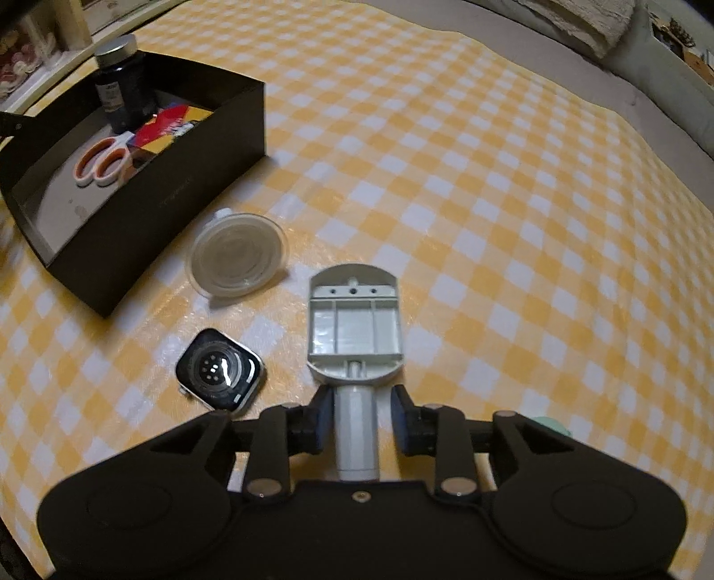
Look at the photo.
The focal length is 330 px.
### Estimate the camera's range to point <583, 114>.
A. 31 centimetres
B. 21 centimetres
C. 46 centimetres
A.

### is the camera less than 40 centimetres away from point <408, 277>
A. Yes
B. No
A.

### What distance separates point <514, 334> from the camera?
A. 42 centimetres
B. 92 centimetres
C. 19 centimetres
D. 202 centimetres
C.

### So how far away from us is point <508, 281> in this picture?
A. 15 centimetres
B. 29 centimetres
C. 20 centimetres
C.

### What distance is point <598, 162> from the camera at?
A. 41 centimetres
B. 18 centimetres
C. 27 centimetres
D. 12 centimetres
C.

### Is point <334, 298> in excess of 6.1 centimetres from the lens?
A. Yes
B. No
A.

### Guess how far point <455, 180> is from the lens.
A. 48 centimetres
B. 24 centimetres
C. 97 centimetres
B.

